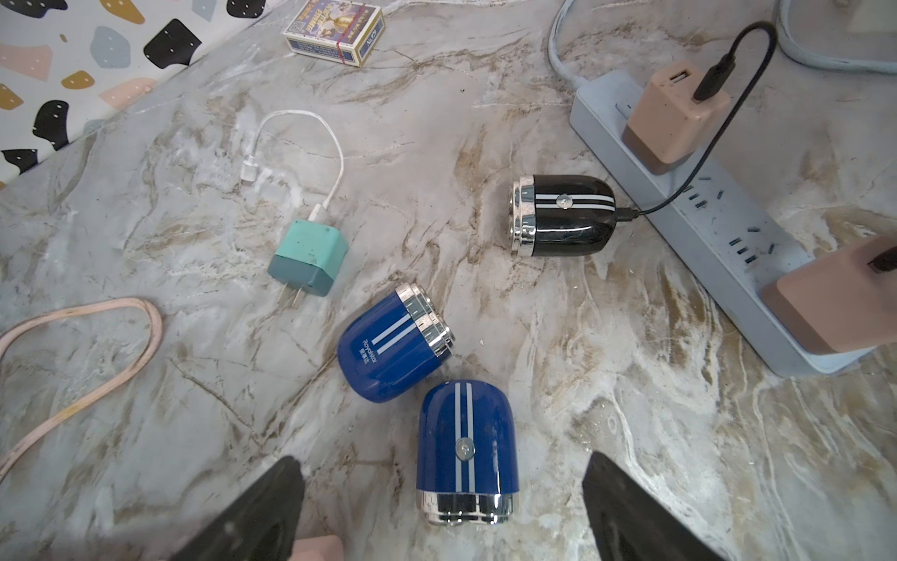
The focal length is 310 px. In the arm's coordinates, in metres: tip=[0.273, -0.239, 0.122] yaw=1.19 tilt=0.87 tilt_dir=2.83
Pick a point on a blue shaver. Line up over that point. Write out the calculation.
Blue shaver: pixel (466, 427)
Going straight down, the gripper lands at: (456, 453)
Gap right in the image ~ 0.005 m
Gap up in the image ~ 0.012 m
Image right, in the arm's axes = (cos(yaw), sin(yaw)) = (cos(1.19), sin(1.19)) = (0.372, 0.928)
Image up, in the arm's axes = (-sin(yaw), cos(yaw)) = (-0.928, 0.372)
Move = gap right * image right + gap up * image up = 0.005 * (0.372, 0.928) + 0.012 * (-0.928, 0.372) = (-0.009, 0.009) m
New position = tip + move = (0.273, -0.239) + (-0.009, 0.009) = (0.264, -0.230) m
Distance to move = sqrt((-0.009)**2 + 0.009**2) = 0.013 m
Lined up before moving (within 0.02 m)? 0.013 < 0.02, so yes
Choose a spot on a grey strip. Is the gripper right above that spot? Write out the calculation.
Grey strip: pixel (718, 233)
Going straight down, the gripper lands at: (456, 453)
Gap right in the image ~ 0.167 m
Gap up in the image ~ 0.116 m
Image right, in the arm's axes = (cos(yaw), sin(yaw)) = (cos(1.19), sin(1.19)) = (0.372, 0.928)
Image up, in the arm's axes = (-sin(yaw), cos(yaw)) = (-0.928, 0.372)
Move = gap right * image right + gap up * image up = 0.167 * (0.372, 0.928) + 0.116 * (-0.928, 0.372) = (-0.046, 0.198) m
New position = tip + move = (0.273, -0.239) + (-0.046, 0.198) = (0.227, -0.041) m
Distance to move = sqrt((-0.046)**2 + 0.198**2) = 0.203 m
Lined up (within 0.02 m)? 0.203 >= 0.02, so no
